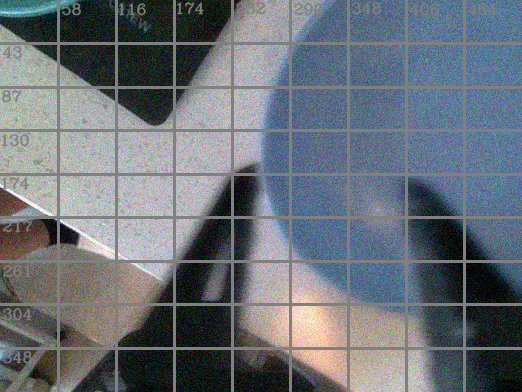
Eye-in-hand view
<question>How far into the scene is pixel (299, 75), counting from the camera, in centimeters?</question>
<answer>20.0</answer>
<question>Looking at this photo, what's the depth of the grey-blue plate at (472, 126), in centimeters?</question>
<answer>21.5</answer>
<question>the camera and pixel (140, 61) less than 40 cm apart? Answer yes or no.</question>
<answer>Yes.</answer>
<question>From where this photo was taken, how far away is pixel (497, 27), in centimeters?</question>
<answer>18.8</answer>
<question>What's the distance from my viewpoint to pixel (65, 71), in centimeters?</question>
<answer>23.6</answer>
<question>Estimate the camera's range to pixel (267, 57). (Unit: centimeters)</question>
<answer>21.9</answer>
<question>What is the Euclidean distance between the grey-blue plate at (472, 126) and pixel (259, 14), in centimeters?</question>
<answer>12.8</answer>
